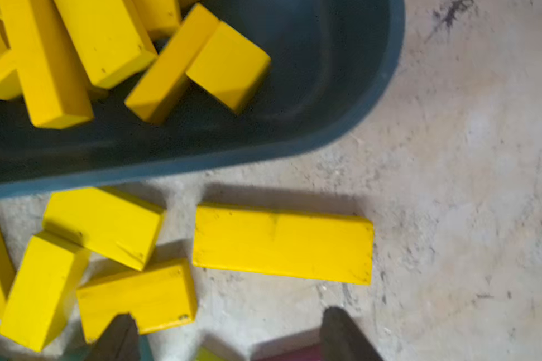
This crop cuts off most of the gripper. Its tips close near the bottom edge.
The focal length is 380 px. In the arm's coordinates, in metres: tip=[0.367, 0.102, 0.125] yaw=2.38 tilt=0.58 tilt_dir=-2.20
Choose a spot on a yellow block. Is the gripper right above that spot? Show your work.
Yellow block: pixel (245, 238)
Spot straight below the gripper: (243, 259)
Offset right in the image ~ 0.002 m
Offset up in the image ~ 0.010 m
Image right, in the arm's axes = (cos(yaw), sin(yaw)) = (cos(2.38), sin(2.38)) = (-0.724, 0.690)
Image up, in the arm's axes = (-sin(yaw), cos(yaw)) = (-0.690, -0.724)
Move = offset right * image right + offset up * image up = 0.002 * (-0.724, 0.690) + 0.010 * (-0.690, -0.724) = (-0.008, -0.006) m
Target = tip + move = (0.367, 0.102) + (-0.008, -0.006) = (0.359, 0.096) m
Length of the move = sqrt((-0.008)**2 + (-0.006)**2) = 0.010 m
Lined up (within 0.02 m)? 0.010 < 0.02, so yes
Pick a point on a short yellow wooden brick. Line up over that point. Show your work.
Short yellow wooden brick: pixel (41, 301)
Spot straight below the gripper: (243, 259)
Offset right in the image ~ -0.102 m
Offset up in the image ~ -0.020 m
Image right, in the arm's axes = (cos(yaw), sin(yaw)) = (cos(2.38), sin(2.38)) = (-0.724, 0.690)
Image up, in the arm's axes = (-sin(yaw), cos(yaw)) = (-0.690, -0.724)
Move = offset right * image right + offset up * image up = -0.102 * (-0.724, 0.690) + (-0.020) * (-0.690, -0.724) = (0.088, -0.056) m
Target = tip + move = (0.367, 0.102) + (0.088, -0.056) = (0.455, 0.046) m
Length of the move = sqrt(0.088**2 + (-0.056)**2) = 0.104 m
Already lined up (within 0.02 m)? 0.104 >= 0.02, so no
